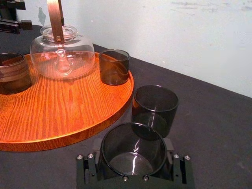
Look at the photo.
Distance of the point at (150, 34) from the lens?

Approximately 42.6 centimeters.

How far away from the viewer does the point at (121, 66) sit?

Approximately 31.6 centimeters.

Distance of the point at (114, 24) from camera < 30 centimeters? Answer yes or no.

No.

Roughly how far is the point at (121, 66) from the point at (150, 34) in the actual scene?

Approximately 17.4 centimeters.

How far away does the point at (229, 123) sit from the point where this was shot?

Approximately 26.6 centimeters.

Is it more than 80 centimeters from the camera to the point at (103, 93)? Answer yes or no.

No.

